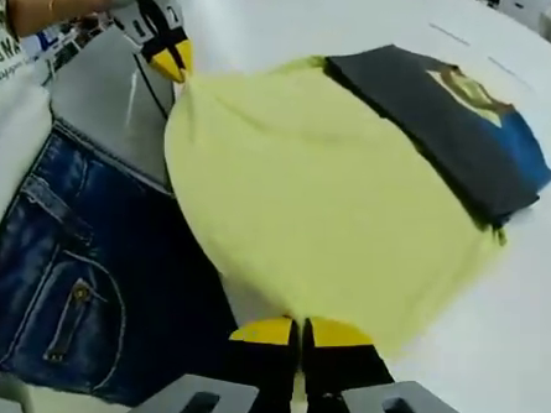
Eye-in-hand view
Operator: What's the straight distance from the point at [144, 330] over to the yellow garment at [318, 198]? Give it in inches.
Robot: 6.7
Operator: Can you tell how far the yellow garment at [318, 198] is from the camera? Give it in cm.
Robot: 19.7
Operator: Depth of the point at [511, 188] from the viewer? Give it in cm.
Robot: 17.8
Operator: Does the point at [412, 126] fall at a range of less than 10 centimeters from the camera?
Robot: No
